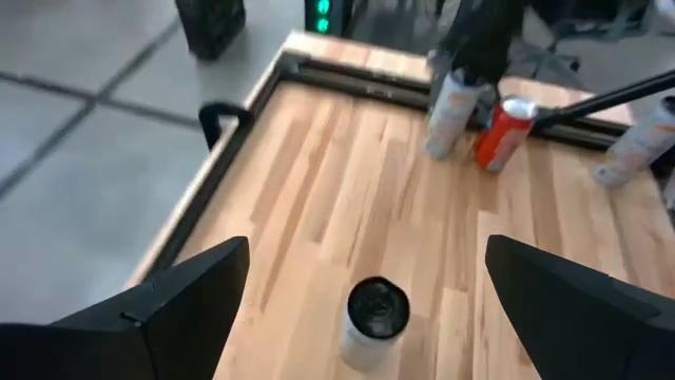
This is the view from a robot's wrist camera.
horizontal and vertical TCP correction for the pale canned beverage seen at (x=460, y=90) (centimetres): right 16.3; up 2.7
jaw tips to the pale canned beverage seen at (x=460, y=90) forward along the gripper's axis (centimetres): 41.7
